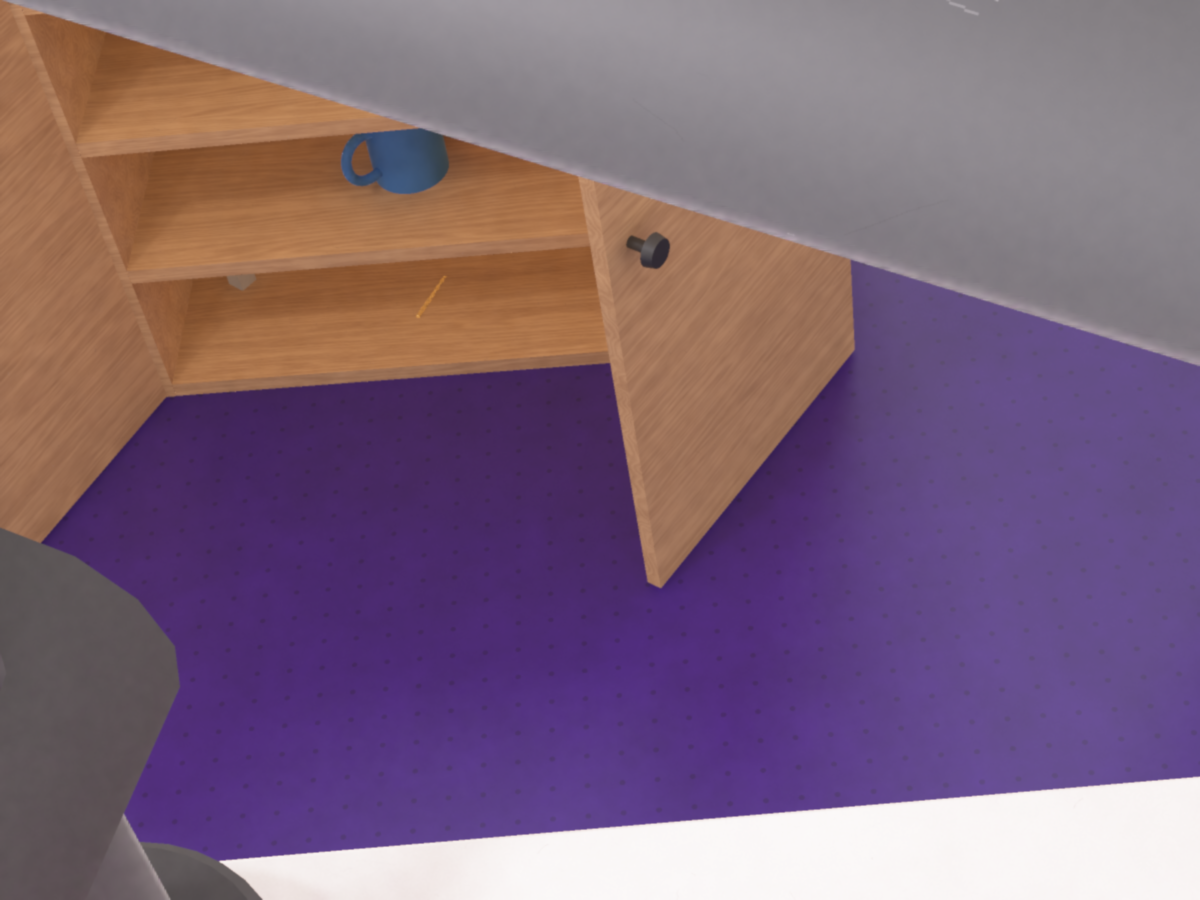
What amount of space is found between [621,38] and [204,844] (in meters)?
1.58

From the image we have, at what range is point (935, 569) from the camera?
1.84 metres

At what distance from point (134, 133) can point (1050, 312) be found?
1670 millimetres

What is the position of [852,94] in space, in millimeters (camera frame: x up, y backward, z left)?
(41, -244, -29)

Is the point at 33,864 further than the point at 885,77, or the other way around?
the point at 33,864

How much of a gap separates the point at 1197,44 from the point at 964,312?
182.7 centimetres

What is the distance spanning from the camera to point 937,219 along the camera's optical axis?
25.3 centimetres

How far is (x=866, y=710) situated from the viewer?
5.748ft

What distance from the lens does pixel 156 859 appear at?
0.66 m

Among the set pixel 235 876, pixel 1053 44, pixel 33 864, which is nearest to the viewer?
pixel 1053 44

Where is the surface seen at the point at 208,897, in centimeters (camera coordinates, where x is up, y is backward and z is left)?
(-13.8, -65.2, 12.0)

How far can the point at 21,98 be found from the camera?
5.856 feet

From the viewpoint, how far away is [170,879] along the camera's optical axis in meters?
0.66

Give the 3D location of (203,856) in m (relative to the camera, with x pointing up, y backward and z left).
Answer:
(-0.128, -0.666, 0.125)

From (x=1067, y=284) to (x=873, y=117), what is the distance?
3.3 centimetres

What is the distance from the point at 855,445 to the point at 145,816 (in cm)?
71.0

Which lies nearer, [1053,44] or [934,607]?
[1053,44]

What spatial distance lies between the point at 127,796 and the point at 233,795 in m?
1.26

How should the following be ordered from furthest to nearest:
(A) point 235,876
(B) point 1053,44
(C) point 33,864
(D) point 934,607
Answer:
1. (D) point 934,607
2. (A) point 235,876
3. (C) point 33,864
4. (B) point 1053,44

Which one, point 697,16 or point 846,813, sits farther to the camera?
point 846,813

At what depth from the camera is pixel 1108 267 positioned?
9.88 inches

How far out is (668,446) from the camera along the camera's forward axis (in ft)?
5.79

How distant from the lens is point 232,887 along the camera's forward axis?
0.65m
